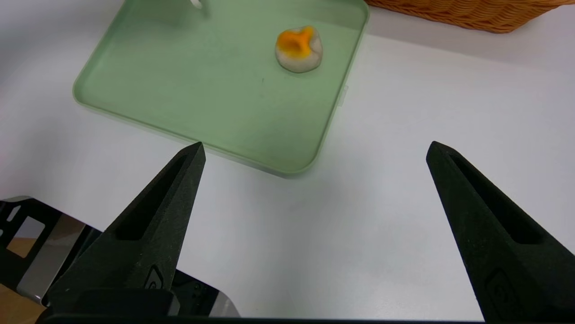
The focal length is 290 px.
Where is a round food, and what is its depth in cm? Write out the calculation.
Position in the image: (298, 44)
Edges: (275, 55), (322, 45)
Size in the image = sqrt((322 - 275)**2 + (55 - 45)**2) = 48 px
Real size ~ 5.9 cm
Distance from the camera = focal length * real size / size in the image = 290 * 5.9 / 48 = 35.6 cm
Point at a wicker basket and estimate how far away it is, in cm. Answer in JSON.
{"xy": [497, 16], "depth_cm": 33.4}
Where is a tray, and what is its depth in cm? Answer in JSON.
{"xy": [182, 73], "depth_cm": 41.6}
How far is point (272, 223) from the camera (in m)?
0.334
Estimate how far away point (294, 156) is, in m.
0.353
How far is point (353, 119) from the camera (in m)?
0.358
